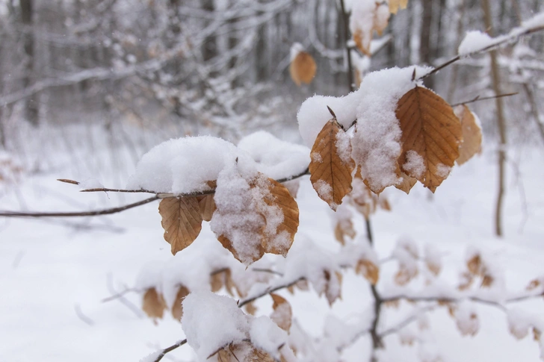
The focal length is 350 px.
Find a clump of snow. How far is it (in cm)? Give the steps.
Location: (182, 164)
Edge pixels: (128, 181), (236, 149)
Apparent size = sqrt((236 - 128)**2 + (181 - 149)**2) = 113 px
True size ~ 7.4 cm
Distance = focal length * true size / apparent size = 350 * 7.4 / 113 = 22.9 cm
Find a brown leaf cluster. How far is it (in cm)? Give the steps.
Location: (427, 136)
Edge pixels: (422, 87), (433, 191)
Apparent size = sqrt((433 - 422)**2 + (191 - 87)**2) = 105 px
True size ~ 6.2 cm
Distance = focal length * true size / apparent size = 350 * 6.2 / 105 = 20.7 cm
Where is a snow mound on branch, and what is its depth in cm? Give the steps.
Location: (368, 120)
Edge pixels: (352, 156), (410, 66)
Apparent size = sqrt((410 - 352)**2 + (156 - 66)**2) = 107 px
True size ~ 6.6 cm
Distance = focal length * true size / apparent size = 350 * 6.6 / 107 = 21.6 cm
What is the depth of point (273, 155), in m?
0.302
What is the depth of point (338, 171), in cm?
21.6
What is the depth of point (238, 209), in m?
0.214
